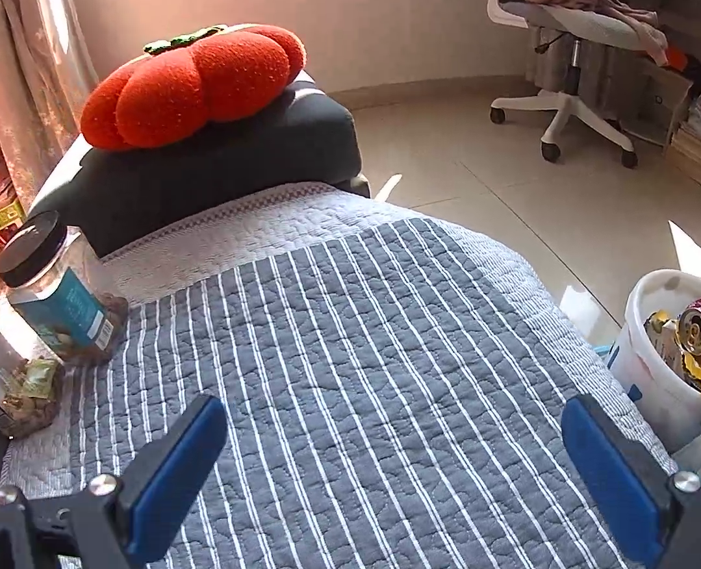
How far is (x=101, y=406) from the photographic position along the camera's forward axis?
13.70 inches

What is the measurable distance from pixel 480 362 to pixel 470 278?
0.349 ft

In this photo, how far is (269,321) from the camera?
0.407m

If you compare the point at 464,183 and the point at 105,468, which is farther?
the point at 464,183

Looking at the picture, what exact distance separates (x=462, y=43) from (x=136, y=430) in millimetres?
1770

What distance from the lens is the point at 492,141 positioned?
1.246 metres

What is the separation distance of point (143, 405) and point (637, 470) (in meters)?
0.399

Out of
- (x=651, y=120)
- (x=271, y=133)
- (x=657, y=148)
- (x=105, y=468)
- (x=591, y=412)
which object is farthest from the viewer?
(x=651, y=120)

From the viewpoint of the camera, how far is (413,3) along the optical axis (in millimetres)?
1301

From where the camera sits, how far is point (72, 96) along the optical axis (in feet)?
3.066

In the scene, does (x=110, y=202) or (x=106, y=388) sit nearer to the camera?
(x=106, y=388)

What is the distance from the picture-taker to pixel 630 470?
0.064m

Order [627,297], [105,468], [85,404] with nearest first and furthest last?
[105,468] < [85,404] < [627,297]

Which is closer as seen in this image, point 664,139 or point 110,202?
point 110,202

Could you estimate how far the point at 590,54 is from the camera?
1.226 m

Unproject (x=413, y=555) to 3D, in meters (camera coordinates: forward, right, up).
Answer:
(0.235, 0.040, -0.193)

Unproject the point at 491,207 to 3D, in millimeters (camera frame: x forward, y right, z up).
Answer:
(977, 362, 201)

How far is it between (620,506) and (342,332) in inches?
13.10

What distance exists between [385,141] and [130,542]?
53.36 inches

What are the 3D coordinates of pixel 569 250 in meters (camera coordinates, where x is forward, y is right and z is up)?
(0.833, 0.509, 0.081)

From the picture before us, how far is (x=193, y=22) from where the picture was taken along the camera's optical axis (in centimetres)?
114.1

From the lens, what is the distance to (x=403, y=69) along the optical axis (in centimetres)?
149.3

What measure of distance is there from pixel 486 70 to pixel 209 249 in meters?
1.622
